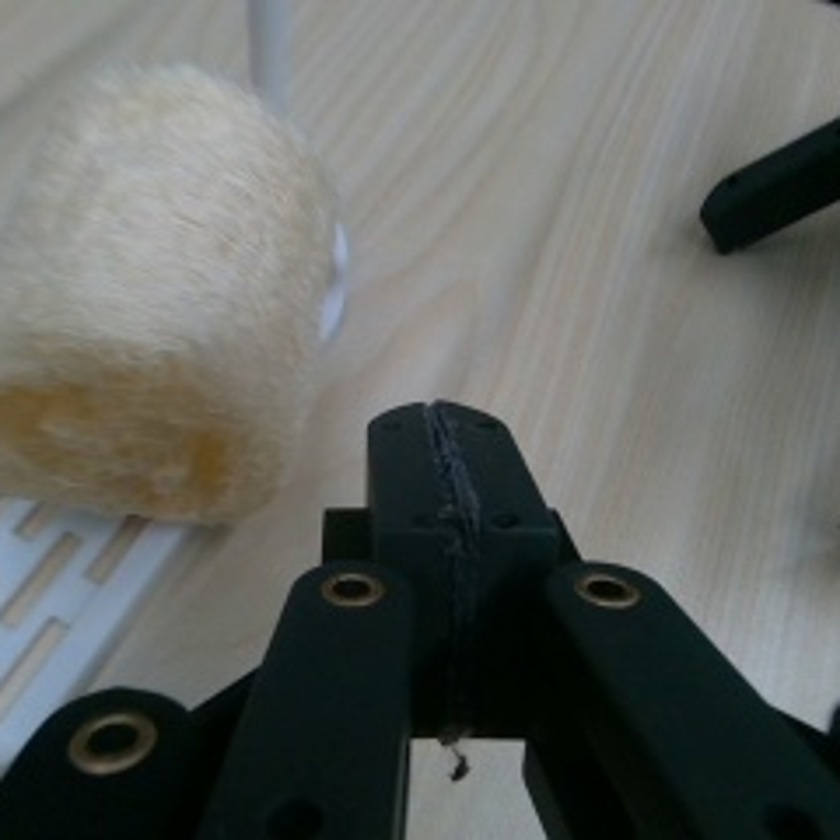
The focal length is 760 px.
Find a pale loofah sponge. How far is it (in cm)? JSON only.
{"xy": [120, 383], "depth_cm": 11.9}
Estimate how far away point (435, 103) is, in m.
0.25
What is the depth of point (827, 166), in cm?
19.9
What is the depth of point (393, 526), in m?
0.08
